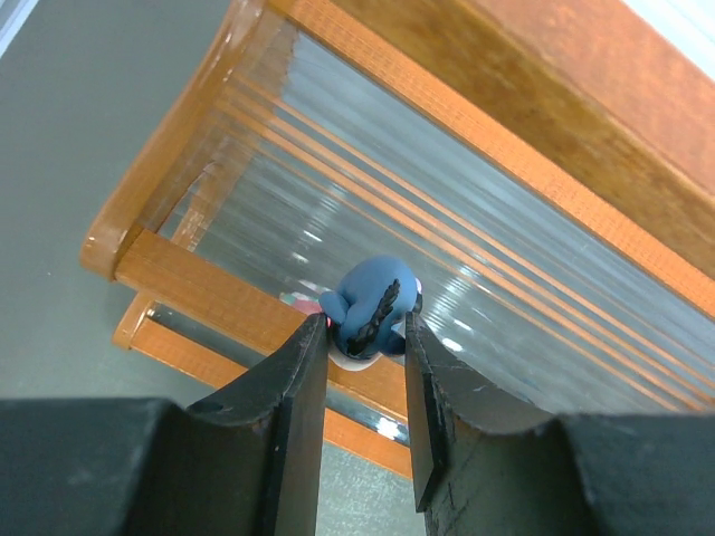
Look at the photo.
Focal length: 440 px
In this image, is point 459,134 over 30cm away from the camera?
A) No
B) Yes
A
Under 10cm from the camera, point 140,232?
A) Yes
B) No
B
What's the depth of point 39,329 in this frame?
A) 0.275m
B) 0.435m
A
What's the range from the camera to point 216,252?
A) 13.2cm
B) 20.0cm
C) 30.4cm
C
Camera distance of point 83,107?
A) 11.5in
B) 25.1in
A
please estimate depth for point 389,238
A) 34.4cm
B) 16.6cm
A
